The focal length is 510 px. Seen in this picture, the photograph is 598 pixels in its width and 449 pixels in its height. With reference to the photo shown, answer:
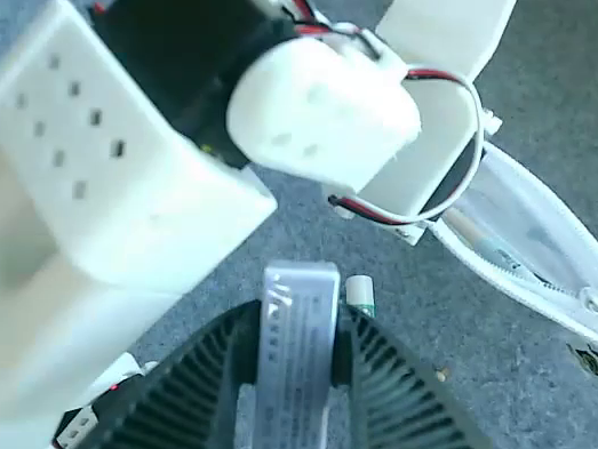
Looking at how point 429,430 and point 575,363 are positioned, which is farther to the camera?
point 575,363

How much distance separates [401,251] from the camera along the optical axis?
1.296ft

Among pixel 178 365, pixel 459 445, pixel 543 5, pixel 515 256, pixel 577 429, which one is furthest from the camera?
pixel 543 5

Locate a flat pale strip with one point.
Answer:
[293, 400]

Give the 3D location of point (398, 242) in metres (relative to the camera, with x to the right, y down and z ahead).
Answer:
(0.078, 0.014, 0.399)

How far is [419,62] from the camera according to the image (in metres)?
0.16

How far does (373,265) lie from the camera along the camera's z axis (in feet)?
1.28

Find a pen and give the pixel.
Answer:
[493,248]

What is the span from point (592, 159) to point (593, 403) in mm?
201

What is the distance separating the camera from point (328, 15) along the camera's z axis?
503mm

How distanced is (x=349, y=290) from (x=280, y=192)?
10.4 centimetres

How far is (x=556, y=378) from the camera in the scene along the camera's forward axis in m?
0.35

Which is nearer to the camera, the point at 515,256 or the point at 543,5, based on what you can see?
the point at 515,256

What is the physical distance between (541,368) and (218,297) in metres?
0.23

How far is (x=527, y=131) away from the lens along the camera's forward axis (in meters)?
0.44

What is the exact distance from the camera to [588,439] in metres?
0.33

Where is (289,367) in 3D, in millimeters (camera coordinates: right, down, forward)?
(-2, 32, 115)

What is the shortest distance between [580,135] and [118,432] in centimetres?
45.8

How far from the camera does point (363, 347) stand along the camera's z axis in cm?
10.9
